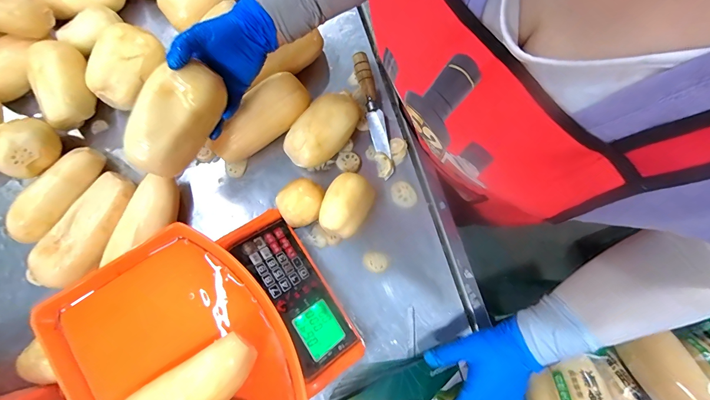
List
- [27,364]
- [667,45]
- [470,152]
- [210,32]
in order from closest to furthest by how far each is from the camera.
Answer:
[667,45], [470,152], [210,32], [27,364]

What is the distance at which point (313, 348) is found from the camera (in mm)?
420

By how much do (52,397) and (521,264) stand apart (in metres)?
1.452

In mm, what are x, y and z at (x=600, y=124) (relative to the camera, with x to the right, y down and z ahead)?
(135, -42, 179)

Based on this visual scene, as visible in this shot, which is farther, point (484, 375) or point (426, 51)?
point (484, 375)

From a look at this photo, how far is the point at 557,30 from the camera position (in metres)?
0.183

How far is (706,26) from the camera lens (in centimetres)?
13.4

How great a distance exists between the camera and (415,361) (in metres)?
0.469

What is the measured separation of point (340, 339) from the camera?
442 mm

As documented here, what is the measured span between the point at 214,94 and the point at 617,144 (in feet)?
1.267

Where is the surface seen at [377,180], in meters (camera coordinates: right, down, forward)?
(0.037, -0.031, 0.525)

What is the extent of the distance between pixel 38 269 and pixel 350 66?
537 mm

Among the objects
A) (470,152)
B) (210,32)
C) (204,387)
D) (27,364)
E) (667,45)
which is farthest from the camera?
(27,364)

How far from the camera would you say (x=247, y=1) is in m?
0.385

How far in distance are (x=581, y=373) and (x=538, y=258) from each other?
981mm

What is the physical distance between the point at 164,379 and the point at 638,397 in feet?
2.131

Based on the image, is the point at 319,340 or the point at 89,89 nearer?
the point at 319,340

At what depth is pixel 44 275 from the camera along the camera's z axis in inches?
17.90

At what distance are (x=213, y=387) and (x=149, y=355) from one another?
0.104 meters

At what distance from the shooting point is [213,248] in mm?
391

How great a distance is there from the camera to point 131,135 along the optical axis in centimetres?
37.5

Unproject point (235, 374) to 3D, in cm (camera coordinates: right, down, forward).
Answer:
(-11.8, 17.3, 33.1)
